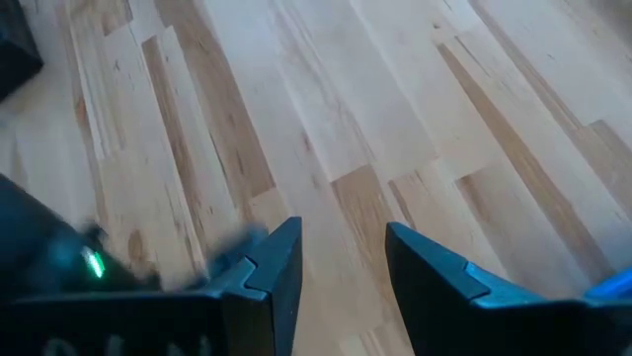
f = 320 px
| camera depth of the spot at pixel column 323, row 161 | 28.1 centimeters |
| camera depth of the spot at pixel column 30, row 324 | 3.6 centimeters |
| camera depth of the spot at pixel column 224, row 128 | 31.3 centimeters |
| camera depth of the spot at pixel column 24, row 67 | 38.4 centimeters |
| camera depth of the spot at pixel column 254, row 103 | 31.1 centimeters |
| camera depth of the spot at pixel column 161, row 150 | 32.6 centimeters |
